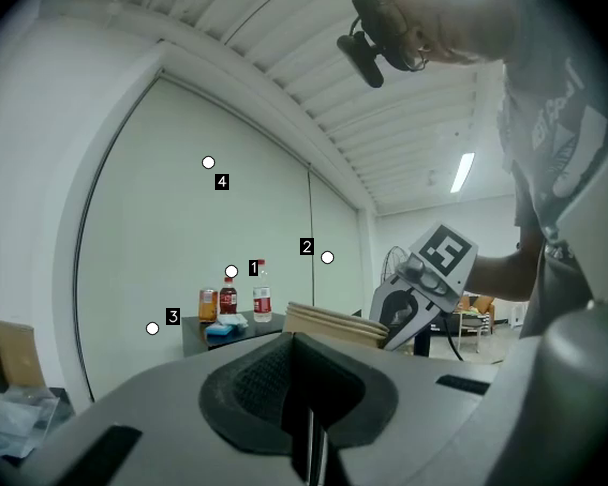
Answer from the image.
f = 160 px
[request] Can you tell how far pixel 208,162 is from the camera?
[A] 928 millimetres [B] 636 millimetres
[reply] [A] 928 millimetres
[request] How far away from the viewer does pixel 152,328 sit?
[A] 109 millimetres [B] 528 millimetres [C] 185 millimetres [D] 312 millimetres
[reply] [B] 528 millimetres
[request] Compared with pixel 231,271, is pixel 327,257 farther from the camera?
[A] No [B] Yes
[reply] [B] Yes
